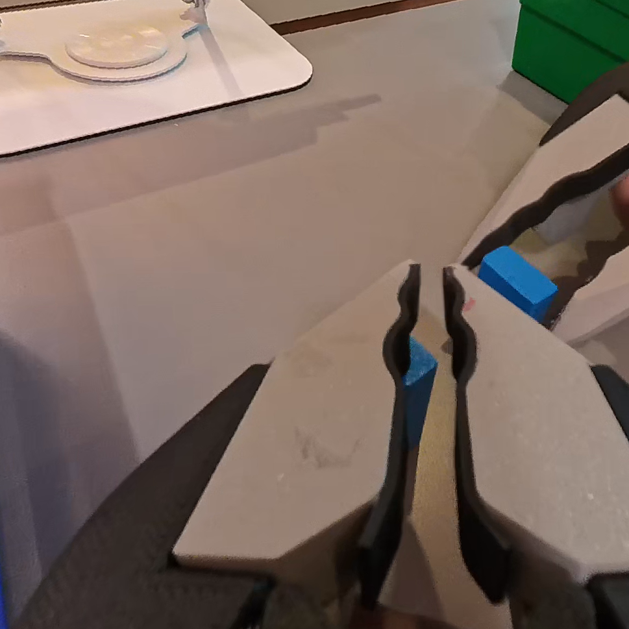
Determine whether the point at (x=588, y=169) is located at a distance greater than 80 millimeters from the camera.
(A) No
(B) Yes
(B) Yes
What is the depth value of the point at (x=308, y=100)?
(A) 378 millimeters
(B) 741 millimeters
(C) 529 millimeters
(A) 378 millimeters
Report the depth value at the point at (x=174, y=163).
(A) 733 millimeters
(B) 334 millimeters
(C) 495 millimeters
(B) 334 millimeters
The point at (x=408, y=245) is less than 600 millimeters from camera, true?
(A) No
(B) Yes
(B) Yes
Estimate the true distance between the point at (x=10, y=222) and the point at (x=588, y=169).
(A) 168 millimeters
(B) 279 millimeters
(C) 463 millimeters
(B) 279 millimeters
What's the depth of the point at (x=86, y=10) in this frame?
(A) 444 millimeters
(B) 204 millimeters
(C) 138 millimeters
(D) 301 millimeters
(A) 444 millimeters
